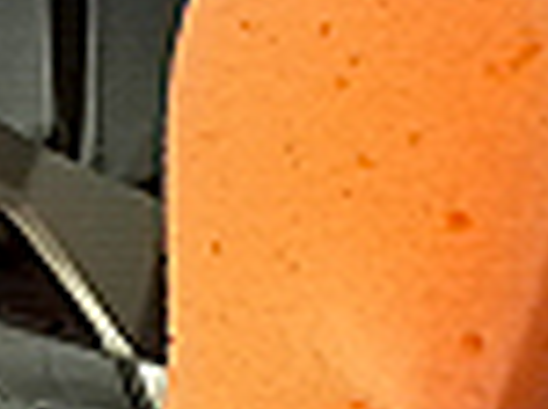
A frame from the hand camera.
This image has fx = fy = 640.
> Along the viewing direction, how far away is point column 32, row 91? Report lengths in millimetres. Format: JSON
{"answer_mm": 495}
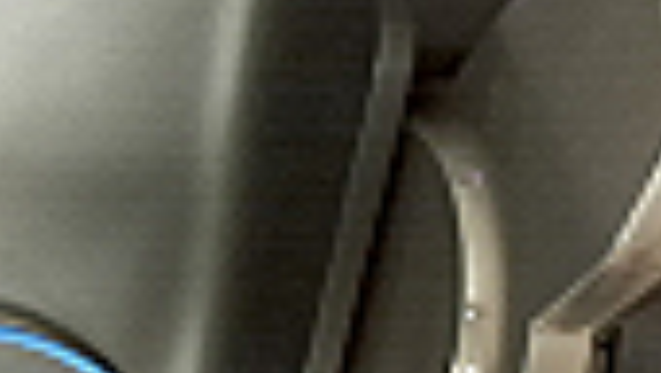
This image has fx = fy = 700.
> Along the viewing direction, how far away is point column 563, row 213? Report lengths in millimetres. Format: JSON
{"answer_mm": 145}
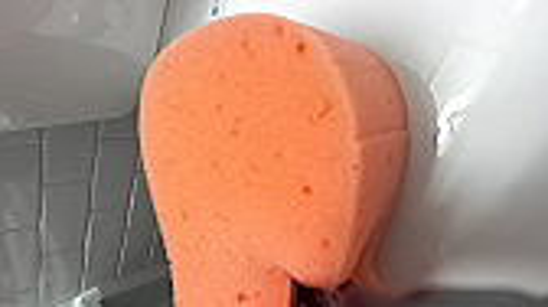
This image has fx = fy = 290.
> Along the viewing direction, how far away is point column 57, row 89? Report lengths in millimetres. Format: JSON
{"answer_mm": 264}
